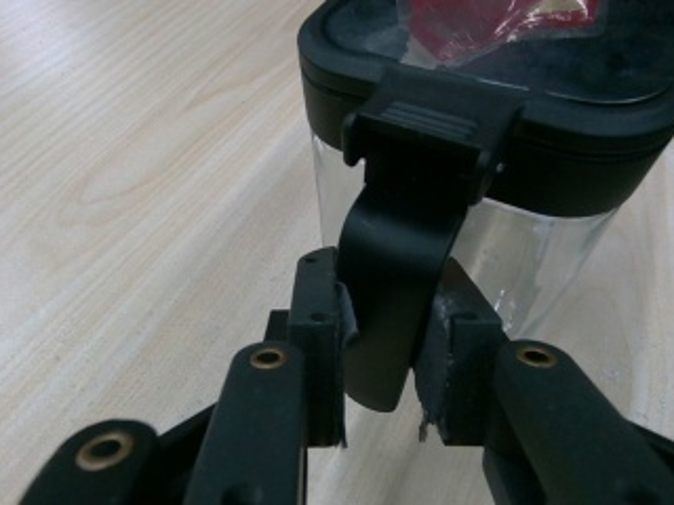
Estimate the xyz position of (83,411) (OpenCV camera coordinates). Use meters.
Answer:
(-0.078, 0.049, 0.140)

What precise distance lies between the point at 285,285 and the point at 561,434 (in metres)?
0.12

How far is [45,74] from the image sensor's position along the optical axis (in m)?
0.25

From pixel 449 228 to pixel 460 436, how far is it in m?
0.04

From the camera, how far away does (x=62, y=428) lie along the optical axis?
137 millimetres

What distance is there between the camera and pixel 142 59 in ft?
0.84

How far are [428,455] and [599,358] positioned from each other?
62 millimetres

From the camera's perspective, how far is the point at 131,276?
16.8 cm

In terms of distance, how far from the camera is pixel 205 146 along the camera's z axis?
20.8 centimetres

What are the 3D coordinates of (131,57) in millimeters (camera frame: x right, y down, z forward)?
(-116, -111, 258)

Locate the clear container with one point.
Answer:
(481, 127)

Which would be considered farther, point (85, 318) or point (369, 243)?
point (85, 318)

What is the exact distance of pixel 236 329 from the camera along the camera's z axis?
153 mm

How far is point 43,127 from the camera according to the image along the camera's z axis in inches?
8.85

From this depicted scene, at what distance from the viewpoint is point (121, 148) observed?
0.21m

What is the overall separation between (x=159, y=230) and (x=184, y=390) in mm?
69

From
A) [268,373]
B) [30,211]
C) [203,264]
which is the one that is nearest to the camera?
[268,373]

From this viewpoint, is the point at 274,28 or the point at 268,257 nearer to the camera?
the point at 268,257
